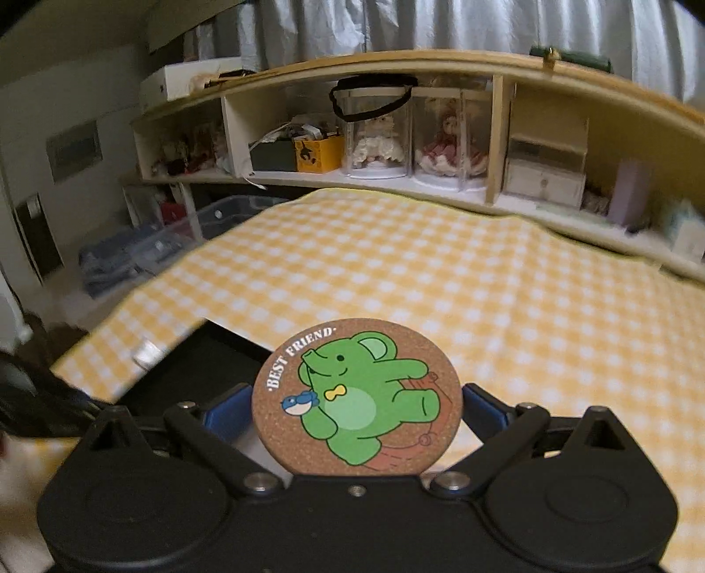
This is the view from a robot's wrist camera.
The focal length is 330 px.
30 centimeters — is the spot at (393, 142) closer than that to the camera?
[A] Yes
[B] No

[B] No

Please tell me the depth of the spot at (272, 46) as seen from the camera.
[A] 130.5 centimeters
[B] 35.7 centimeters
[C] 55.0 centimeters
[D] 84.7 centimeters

[D] 84.7 centimeters

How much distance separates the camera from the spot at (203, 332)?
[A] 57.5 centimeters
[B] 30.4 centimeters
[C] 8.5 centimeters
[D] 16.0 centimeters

[B] 30.4 centimeters

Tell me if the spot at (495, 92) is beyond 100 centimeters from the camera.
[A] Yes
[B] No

[B] No

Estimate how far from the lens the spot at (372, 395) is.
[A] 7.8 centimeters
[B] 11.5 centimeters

[B] 11.5 centimeters

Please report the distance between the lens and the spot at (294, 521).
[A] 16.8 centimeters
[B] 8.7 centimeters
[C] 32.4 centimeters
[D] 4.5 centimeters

[D] 4.5 centimeters

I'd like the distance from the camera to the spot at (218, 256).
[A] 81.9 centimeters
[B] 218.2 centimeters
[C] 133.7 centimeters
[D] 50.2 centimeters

[D] 50.2 centimeters

